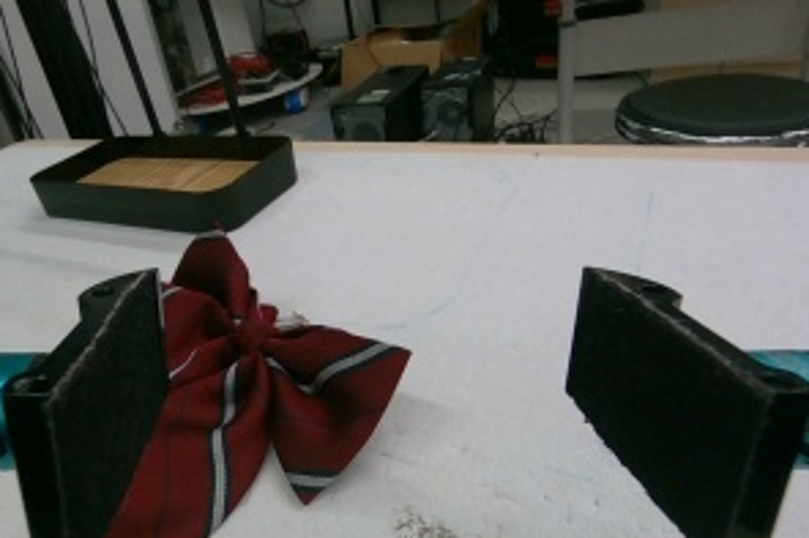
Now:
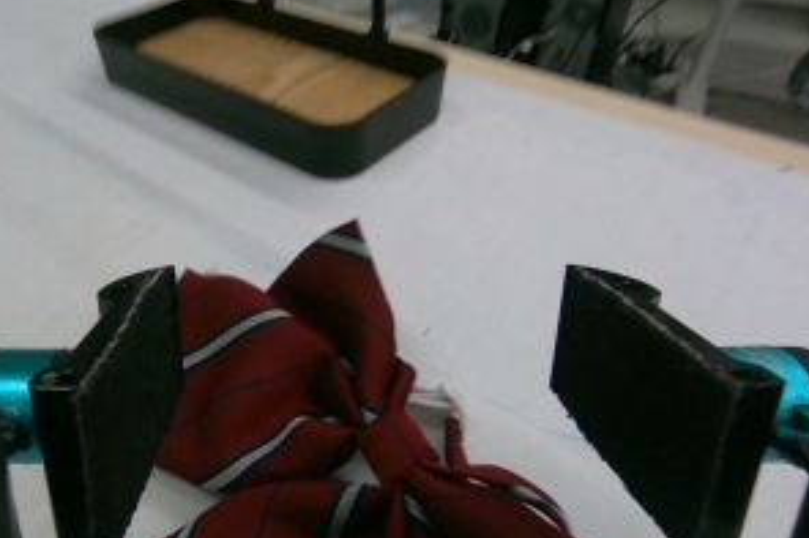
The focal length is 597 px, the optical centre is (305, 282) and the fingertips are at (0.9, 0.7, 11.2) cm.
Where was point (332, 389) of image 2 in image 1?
[215, 320]
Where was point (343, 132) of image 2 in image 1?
[219, 194]
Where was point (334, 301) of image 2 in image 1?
[210, 269]
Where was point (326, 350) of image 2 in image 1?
[208, 299]
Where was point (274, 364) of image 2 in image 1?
[176, 318]
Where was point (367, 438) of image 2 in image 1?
[238, 335]
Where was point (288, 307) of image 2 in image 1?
[183, 284]
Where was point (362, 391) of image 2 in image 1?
[232, 311]
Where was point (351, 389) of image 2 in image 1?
[226, 314]
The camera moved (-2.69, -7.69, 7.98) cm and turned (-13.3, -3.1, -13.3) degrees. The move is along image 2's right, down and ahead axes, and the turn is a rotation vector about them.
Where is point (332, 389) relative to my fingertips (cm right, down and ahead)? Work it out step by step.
Same point in image 1: (215, 320)
Lens distortion: small
With the camera's turn undone = (215, 320) rotated by (13.3, 3.1, 13.3) degrees = (256, 163)
Disparity in y = 163 - 389 = -226 px
Pixels from centre = 163 - 282 = -119 px
Depth = (focal length * move down - pixels from centre * move ahead) / disparity = (597 * (-7.69) - (-119) * 7.98) / (-226) = (-4590.93 - (-949.62)) / (-226) = -3641.31 / (-226) = 16.1 cm
Right of the camera = (x - centre x) * depth / focal length = (332 - 305) * 16.1 / 597 = 0.7 cm
Down from the camera = (y - centre y) * depth / focal length = (389 - 282) * 16.1 / 597 = 2.9 cm
Offset = (right, down, depth) - fingertips = (0.7, 2.9, 16.1) - (0.9, 0.7, 11.2) = (-0.2, 2.2, 4.9) cm
Between the fingers? no
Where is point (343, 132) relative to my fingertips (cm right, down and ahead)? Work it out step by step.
Same point in image 1: (219, 194)
Lens distortion: small
With the camera's turn undone = (219, 194) rotated by (13.3, 3.1, 13.3) degrees = (288, 32)
Disparity in y = 32 - 132 = -100 px
Pixels from centre = 32 - 282 = -250 px
Depth = (focal length * move down - pixels from centre * move ahead) / disparity = (597 * (-7.69) - (-250) * 7.98) / (-100) = (-4590.93 - (-1995)) / (-100) = -2595.93 / (-100) = 26.0 cm
Right of the camera = (x - centre x) * depth / focal length = (343 - 305) * 26.0 / 597 = 1.7 cm
Down from the camera = (y - centre y) * depth / focal length = (132 - 282) * 26.0 / 597 = -6.5 cm
Offset = (right, down, depth) - fingertips = (1.7, -6.5, 26.0) - (0.9, 0.7, 11.2) = (0.8, -7.2, 14.8) cm
Between the fingers? no
